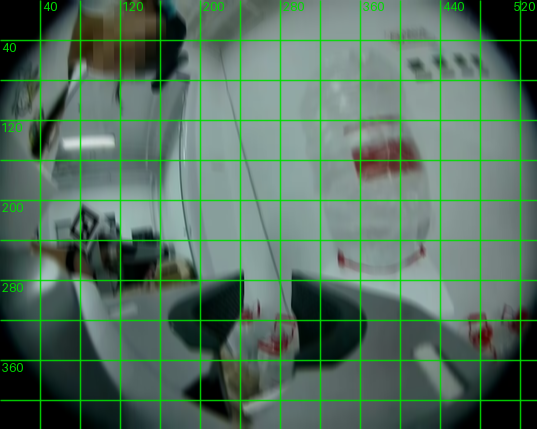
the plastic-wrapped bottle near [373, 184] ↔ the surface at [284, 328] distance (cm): 65.7
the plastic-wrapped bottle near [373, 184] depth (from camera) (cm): 16.5
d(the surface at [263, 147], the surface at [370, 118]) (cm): 52.6
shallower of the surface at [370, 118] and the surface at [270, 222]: surface at [370, 118]
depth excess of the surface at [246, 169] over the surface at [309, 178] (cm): 22.4
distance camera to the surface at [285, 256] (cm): 58.2
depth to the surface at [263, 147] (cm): 60.3
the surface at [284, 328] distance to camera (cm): 45.5
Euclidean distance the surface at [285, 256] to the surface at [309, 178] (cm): 36.7
